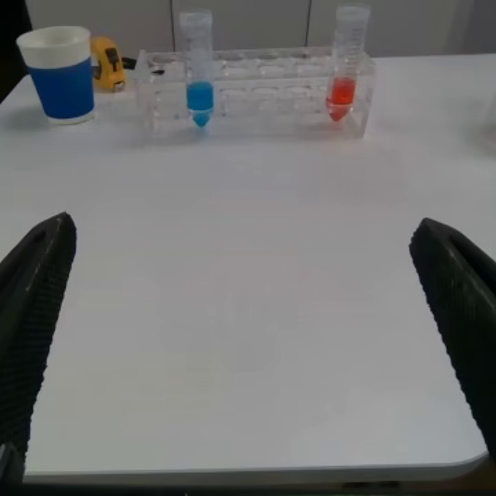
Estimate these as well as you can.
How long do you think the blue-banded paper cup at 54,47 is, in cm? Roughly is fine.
Roughly 11cm at its longest.

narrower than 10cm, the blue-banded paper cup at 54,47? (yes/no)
Yes.

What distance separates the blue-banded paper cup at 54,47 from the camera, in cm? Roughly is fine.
Close to 45cm.

